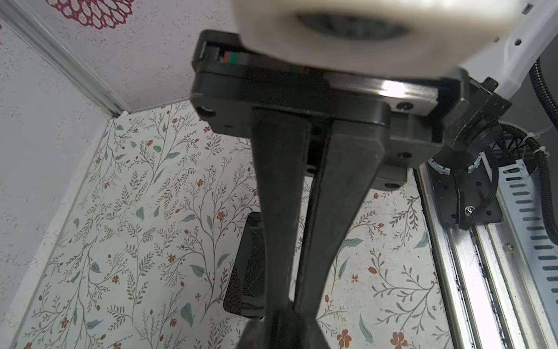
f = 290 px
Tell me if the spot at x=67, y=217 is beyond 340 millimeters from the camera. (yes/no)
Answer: Yes.
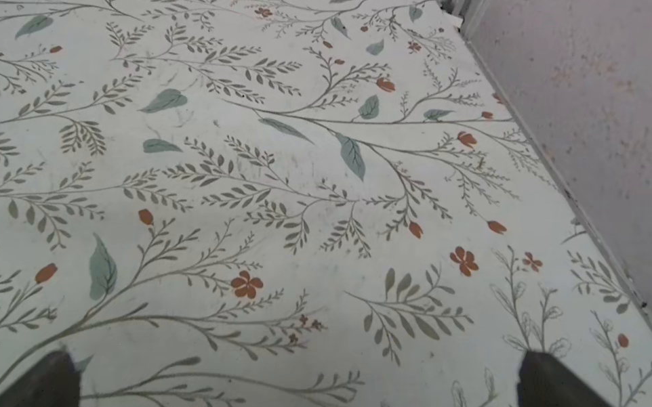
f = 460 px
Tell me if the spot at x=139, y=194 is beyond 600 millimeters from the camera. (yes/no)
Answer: No.
